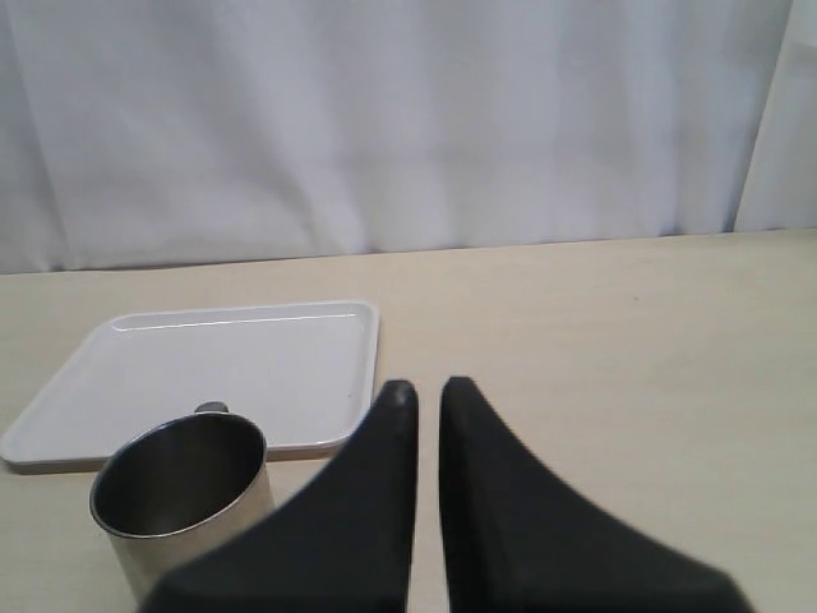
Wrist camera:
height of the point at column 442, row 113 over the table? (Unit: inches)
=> 6.4
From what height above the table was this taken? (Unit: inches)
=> 11.8
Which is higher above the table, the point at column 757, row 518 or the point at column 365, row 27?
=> point at column 365, row 27
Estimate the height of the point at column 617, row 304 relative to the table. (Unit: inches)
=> 0.0
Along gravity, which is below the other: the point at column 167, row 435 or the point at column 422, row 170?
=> point at column 167, row 435
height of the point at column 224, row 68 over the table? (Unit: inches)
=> 8.7
